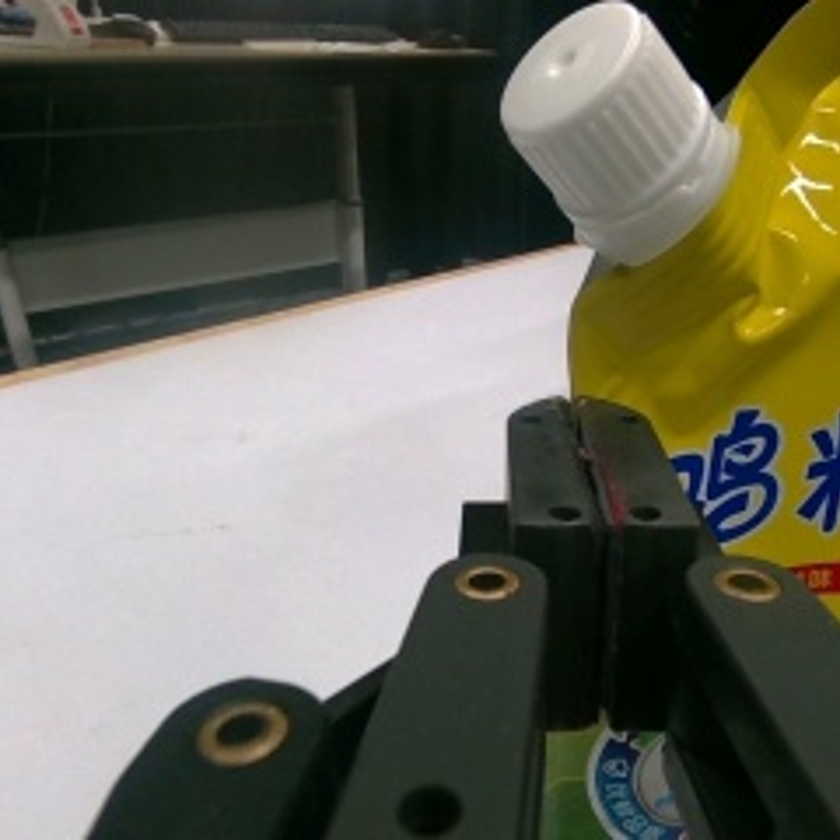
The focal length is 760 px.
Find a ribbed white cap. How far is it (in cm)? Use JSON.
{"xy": [628, 148], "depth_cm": 9.3}
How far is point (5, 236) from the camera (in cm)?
144.2
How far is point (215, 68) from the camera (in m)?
1.171
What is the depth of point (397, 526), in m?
0.318
